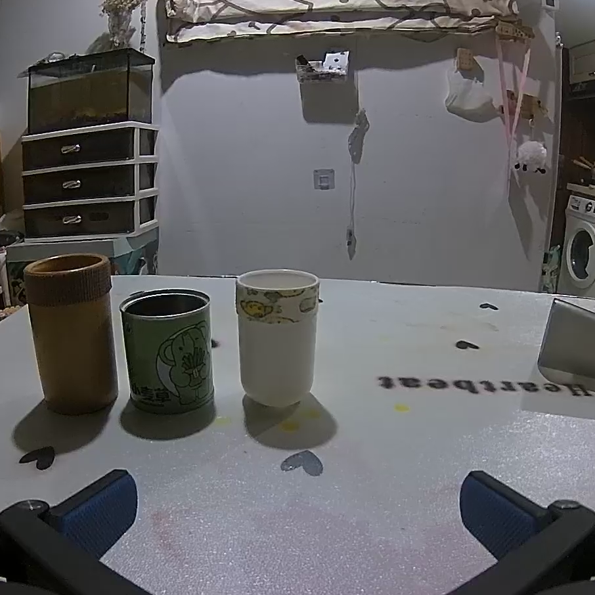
**Question:** In a swap of the green cup at (166, 324) and the white paper cup at (275, 300), is the white paper cup at (275, 300)'s trip across the image toward the right or left?
**Answer:** left

**Question:** Which side of the green cup at (166, 324), left or right in the camera view, faces away from the white paper cup at (275, 300)?
**Answer:** left

**Question:** Compared with the spot now at the image centre, does the brown-sleeved cup at (67, 288) slip out of the picture earlier or later when the camera turns left?
**Answer:** later

**Question:** If the brown-sleeved cup at (67, 288) were pushed sideways toward the image's middle, would it go right or left?
**Answer:** right

